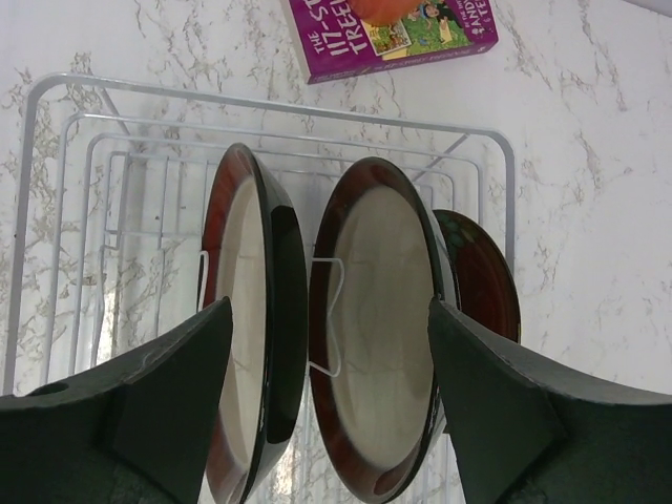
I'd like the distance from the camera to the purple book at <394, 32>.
Roughly 37.5 centimetres.
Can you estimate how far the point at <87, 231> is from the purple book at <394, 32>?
Roughly 31.8 centimetres.
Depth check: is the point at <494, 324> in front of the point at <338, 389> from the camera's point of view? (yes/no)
Yes.
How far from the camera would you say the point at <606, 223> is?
Roughly 44.7 centimetres.
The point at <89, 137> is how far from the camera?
Roughly 33.3 centimetres.
